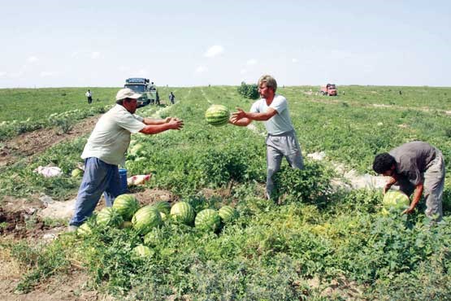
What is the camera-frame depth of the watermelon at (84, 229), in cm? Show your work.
Opposite edges: (77, 229), (91, 229)
True span parallel to the image plane ~ 18.5 cm
Span in pixels = 91 - 77 = 14 px
Focal length ~ 350 px
Distance from the camera = focal length * true span / span in pixels = 350 * 18.5 / 14 = 462.5 cm
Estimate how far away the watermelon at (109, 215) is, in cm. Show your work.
Opposite edges: (95, 219), (122, 219)
True span parallel to the image plane ~ 35.7 cm
Span in pixels = 122 - 95 = 27 px
Distance from the camera = focal length * true span / span in pixels = 350 * 35.7 / 27 = 462.8 cm
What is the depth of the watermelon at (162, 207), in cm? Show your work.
Opposite edges: (152, 204), (169, 210)
True span parallel to the image plane ~ 27.8 cm
Span in pixels = sqrt((169 - 152)**2 + (210 - 204)**2) = 18 px
Distance from the camera = focal length * true span / span in pixels = 350 * 27.8 / 18 = 540.6 cm
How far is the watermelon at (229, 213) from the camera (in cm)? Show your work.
Opposite edges: (219, 217), (235, 208)
True span parallel to the image plane ~ 24.8 cm
Span in pixels = sqrt((235 - 219)**2 + (217 - 208)**2) = 18 px
Distance from the camera = focal length * true span / span in pixels = 350 * 24.8 / 18 = 482.2 cm
